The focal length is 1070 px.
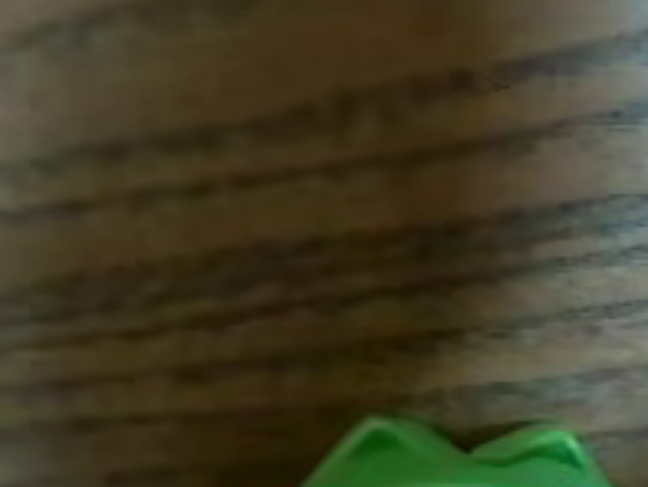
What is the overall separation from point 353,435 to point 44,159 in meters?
0.037

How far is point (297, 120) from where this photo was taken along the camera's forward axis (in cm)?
9.4

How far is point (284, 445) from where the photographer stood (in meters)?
0.103

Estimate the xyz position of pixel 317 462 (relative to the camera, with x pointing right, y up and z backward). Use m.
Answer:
(0.000, -0.020, -0.102)

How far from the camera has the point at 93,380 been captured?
10.5 cm

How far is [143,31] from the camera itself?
0.094 metres

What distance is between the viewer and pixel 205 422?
10.4cm

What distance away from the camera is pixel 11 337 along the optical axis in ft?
0.344

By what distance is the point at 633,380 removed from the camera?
0.095 meters

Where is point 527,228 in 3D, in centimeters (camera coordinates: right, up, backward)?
(1.8, 0.1, -9.3)

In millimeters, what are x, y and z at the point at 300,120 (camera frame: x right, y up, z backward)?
(-2, 11, -94)

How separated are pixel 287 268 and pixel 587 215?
0.027m

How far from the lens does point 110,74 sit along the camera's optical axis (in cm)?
9.6

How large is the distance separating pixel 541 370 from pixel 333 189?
25mm

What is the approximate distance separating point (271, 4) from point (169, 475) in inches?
1.81

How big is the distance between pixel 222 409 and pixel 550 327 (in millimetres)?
32

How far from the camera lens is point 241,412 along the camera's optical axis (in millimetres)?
103
